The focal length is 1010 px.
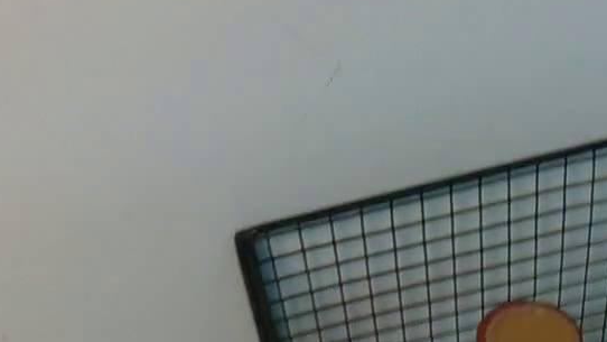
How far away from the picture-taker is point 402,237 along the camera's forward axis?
42.1 centimetres

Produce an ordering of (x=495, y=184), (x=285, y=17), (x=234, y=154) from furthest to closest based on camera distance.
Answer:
(x=495, y=184), (x=234, y=154), (x=285, y=17)

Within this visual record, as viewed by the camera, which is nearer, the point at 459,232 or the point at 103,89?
the point at 103,89

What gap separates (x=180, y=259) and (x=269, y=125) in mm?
71

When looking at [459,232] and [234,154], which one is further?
[459,232]

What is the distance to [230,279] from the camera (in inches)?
16.35

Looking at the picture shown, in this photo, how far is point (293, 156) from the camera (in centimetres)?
38.1

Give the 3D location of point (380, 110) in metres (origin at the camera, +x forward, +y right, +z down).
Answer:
(0.374, 0.028, -0.022)

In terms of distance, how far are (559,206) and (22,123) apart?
8.57 inches

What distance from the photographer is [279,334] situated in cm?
44.1

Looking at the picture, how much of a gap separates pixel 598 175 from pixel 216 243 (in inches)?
6.38

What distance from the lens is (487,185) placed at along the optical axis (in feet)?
1.35

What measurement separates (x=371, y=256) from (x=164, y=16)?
0.14 m

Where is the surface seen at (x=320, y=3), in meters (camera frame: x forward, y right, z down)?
(0.341, 0.006, -0.055)

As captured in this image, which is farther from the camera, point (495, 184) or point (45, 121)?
point (495, 184)

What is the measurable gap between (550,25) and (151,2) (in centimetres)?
13.9

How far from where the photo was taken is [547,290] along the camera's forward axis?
463 mm

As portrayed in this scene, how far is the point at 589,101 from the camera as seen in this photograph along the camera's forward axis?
39.3 cm

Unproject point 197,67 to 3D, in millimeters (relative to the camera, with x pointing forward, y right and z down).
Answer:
(349, -35, -34)

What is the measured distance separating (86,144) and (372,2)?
10.8 centimetres

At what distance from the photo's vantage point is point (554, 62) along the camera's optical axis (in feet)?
1.23

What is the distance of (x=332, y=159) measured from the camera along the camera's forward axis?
0.39 m

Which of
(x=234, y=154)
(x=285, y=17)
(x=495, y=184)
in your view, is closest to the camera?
(x=285, y=17)
